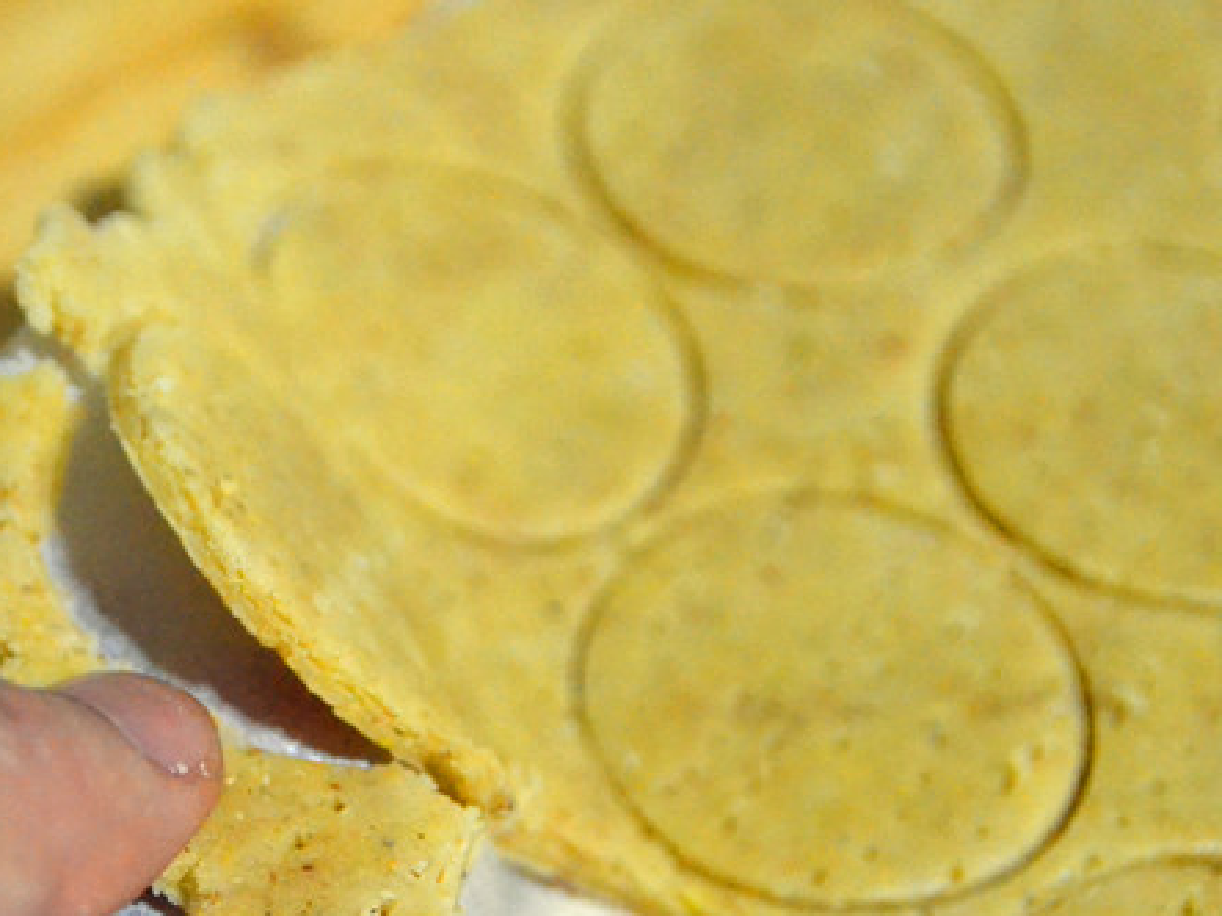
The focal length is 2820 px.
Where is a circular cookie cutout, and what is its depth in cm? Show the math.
Position in the image: (834, 702)
Opposite edges: (591, 641), (1082, 768)
Span in the image = sqrt((1082 - 591)^2 + (768 - 641)^2) = 507 px
Real span ≈ 4.9 cm
Distance from the camera = focal length * real span / span in the image = 2820 * 4.9 / 507 = 27.3 cm
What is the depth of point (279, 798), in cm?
23.9
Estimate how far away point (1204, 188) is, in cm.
30.1
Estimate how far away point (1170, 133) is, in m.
0.305
